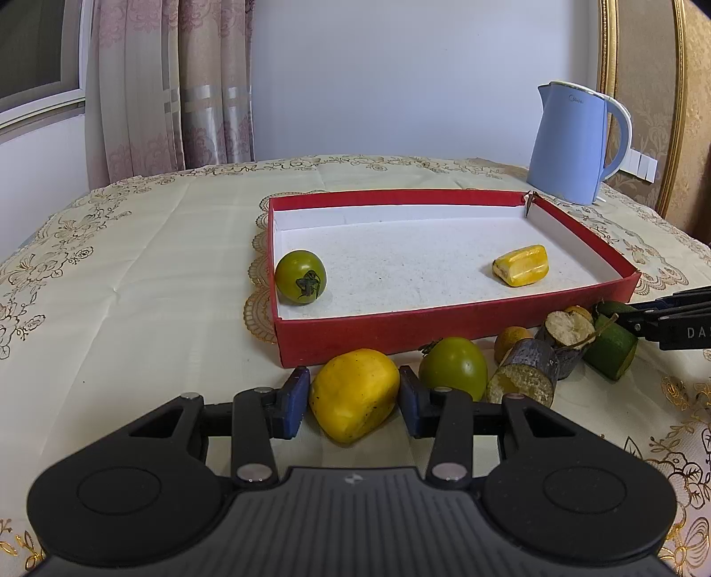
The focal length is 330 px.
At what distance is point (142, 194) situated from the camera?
1.419 feet

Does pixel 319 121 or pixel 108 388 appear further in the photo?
pixel 319 121

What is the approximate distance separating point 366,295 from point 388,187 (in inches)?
10.55

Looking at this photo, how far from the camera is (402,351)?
7.52 inches

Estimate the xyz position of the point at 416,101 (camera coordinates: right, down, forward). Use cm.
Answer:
(22.4, -69.9, 102.8)

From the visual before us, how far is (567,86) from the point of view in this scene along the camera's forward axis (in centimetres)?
42.4

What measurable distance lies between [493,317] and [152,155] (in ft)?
2.728

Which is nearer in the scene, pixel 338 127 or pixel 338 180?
pixel 338 180

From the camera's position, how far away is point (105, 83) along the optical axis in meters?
0.507

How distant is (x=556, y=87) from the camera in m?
0.444

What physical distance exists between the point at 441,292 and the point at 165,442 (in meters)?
0.212

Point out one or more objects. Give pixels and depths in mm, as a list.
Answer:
- cream embroidered tablecloth (132, 283): 237 mm
- small green tomato (300, 283): 206 mm
- yellow fruit chunk (521, 265): 249 mm
- light-blue electric kettle (573, 141): 466 mm
- rounded yellow fruit (354, 406): 131 mm
- shallow red cardboard tray (400, 331): 178 mm

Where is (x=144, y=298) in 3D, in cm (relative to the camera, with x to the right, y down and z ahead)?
(-16.3, 0.2, 22.3)

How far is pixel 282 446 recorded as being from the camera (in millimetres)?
136

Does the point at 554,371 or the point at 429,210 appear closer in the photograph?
the point at 554,371

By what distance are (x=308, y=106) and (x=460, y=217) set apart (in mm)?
1022

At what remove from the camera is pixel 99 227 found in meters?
0.338

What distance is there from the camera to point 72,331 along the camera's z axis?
0.184 m
